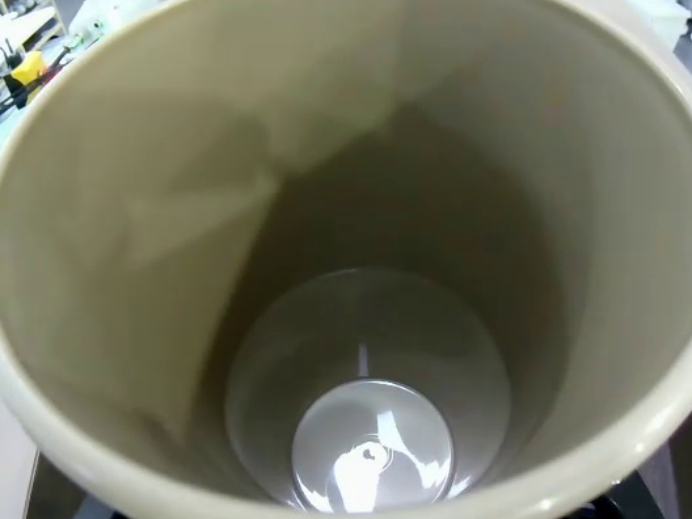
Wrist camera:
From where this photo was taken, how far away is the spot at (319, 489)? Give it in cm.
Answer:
13.4
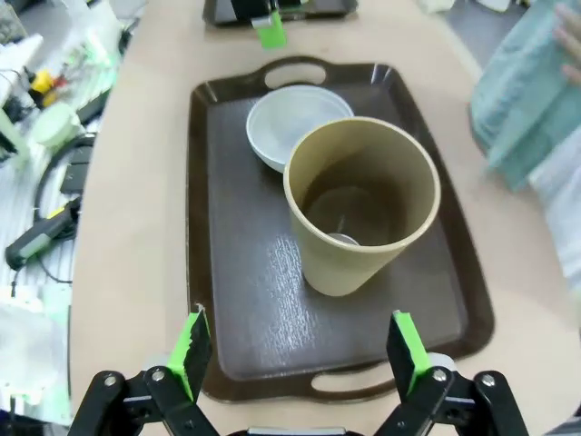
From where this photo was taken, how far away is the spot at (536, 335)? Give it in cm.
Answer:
28.0
